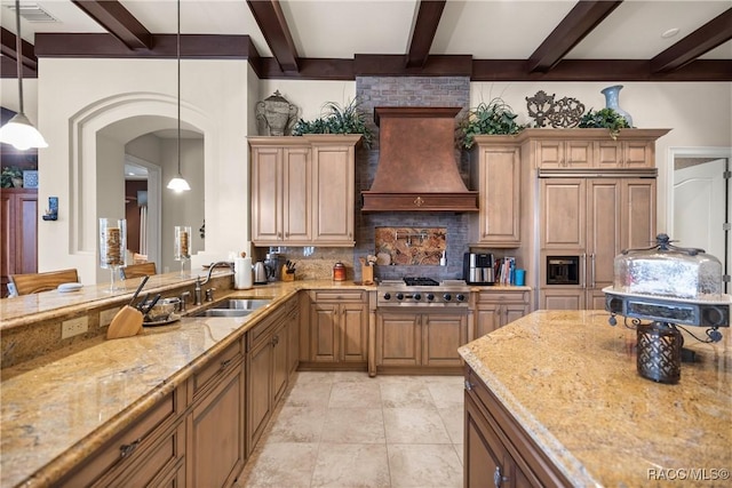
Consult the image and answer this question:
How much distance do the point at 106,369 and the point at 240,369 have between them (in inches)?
31.7

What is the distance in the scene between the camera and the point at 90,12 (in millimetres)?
3102

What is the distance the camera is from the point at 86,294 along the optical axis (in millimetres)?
1930

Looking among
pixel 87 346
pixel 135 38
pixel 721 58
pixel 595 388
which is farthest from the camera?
pixel 721 58

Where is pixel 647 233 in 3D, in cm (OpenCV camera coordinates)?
(303, -11, 359)

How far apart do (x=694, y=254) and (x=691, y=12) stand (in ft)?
12.0

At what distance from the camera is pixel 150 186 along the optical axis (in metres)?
5.82

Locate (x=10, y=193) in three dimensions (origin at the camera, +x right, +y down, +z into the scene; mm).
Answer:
(-4904, -695, 4605)

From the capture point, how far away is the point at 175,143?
19.7ft

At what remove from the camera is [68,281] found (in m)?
2.59

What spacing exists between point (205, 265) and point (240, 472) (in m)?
2.32

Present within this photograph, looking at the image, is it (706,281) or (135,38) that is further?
(135,38)

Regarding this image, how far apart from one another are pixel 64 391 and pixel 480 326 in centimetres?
347

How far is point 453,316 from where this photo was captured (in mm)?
3646

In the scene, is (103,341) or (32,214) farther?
(32,214)

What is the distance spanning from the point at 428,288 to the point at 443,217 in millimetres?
1101

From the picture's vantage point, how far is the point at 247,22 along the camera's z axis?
138 inches

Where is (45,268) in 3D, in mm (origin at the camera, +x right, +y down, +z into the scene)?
(-3602, 270, 3744)

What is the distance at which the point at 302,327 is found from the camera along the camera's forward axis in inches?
145

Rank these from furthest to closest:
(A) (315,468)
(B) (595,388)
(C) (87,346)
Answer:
1. (A) (315,468)
2. (C) (87,346)
3. (B) (595,388)

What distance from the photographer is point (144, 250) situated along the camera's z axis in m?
7.44

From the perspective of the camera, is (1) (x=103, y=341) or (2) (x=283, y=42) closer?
(1) (x=103, y=341)

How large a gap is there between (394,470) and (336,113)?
354 cm
